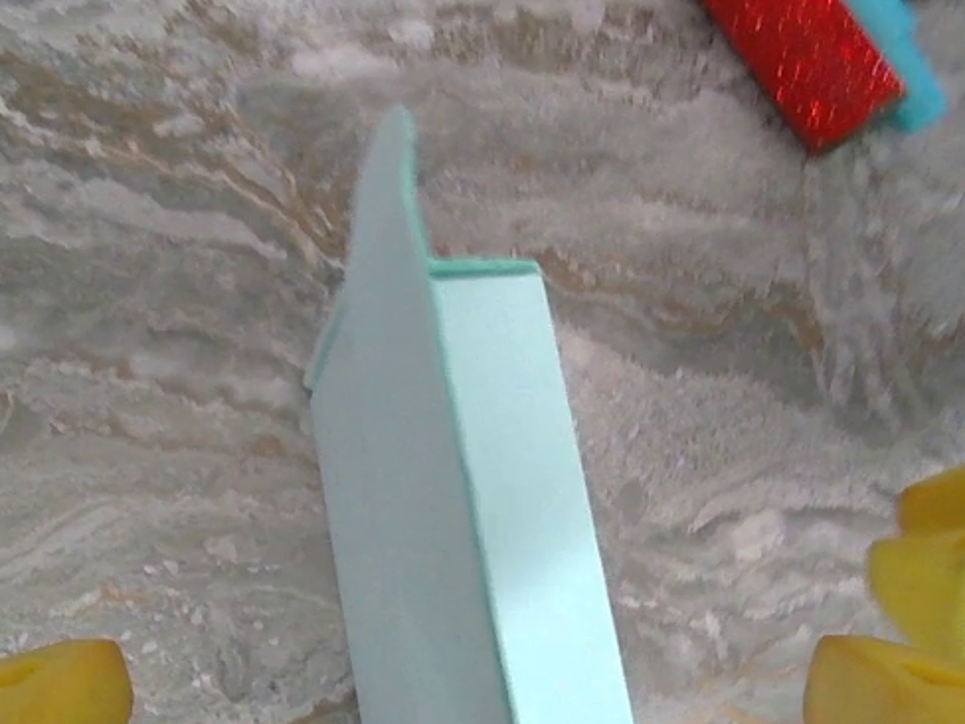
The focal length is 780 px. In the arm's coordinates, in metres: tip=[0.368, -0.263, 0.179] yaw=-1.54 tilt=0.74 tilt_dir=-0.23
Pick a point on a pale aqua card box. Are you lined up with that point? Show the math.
Pale aqua card box: at (473, 590)
Going straight down, the gripper lands at: (364, 639)
Offset right in the picture ≈ 0.006 m
Offset up in the picture ≈ 0.012 m
Picture right, in the arm's axes = (cos(yaw), sin(yaw)) = (cos(-1.54), sin(-1.54)) = (0.031, -1.000)
Picture up, in the arm's axes = (-sin(yaw), cos(yaw)) = (1.000, 0.031)
Move = offset right · picture right + offset up · picture up = 0.006 · (0.031, -1.000) + 0.012 · (1.000, 0.031) = (0.012, -0.006) m
New position = tip + move = (0.368, -0.263) + (0.012, -0.006) = (0.380, -0.269) m
Length of the move = √(0.012² + (-0.006)²) = 0.013 m
Lined up (within 0.02 m)? 0.013 < 0.02, so yes
